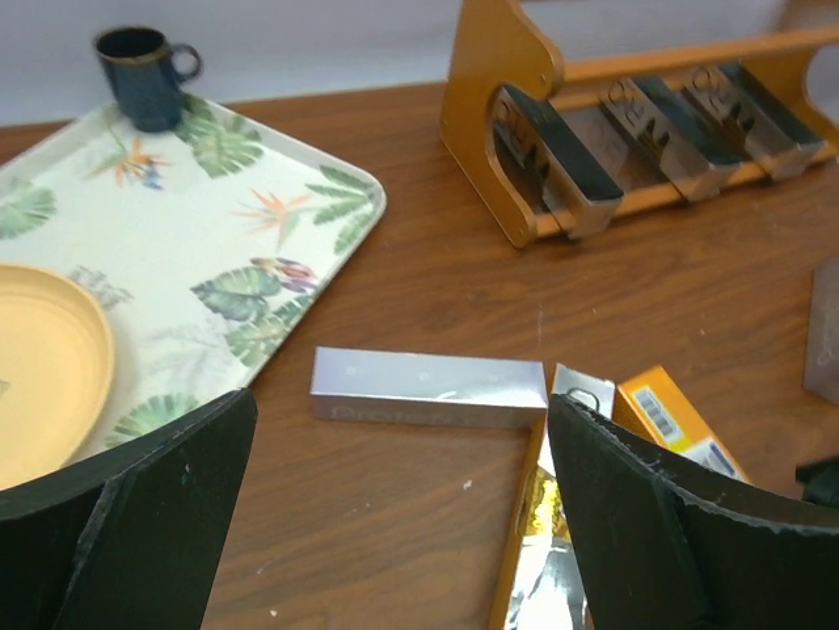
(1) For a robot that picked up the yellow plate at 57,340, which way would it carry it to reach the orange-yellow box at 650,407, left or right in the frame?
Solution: Right
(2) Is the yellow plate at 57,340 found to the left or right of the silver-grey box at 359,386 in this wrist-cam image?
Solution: Left
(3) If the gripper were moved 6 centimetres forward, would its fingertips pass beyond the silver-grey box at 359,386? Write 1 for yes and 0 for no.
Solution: 0
